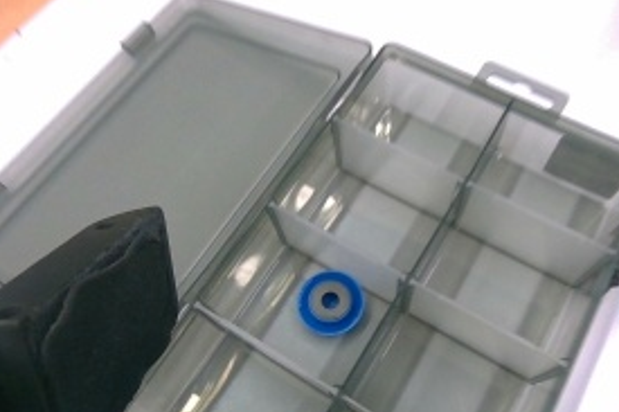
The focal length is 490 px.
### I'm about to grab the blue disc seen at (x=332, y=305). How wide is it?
The span of the blue disc seen at (x=332, y=305) from edge to edge is 2.9 cm.

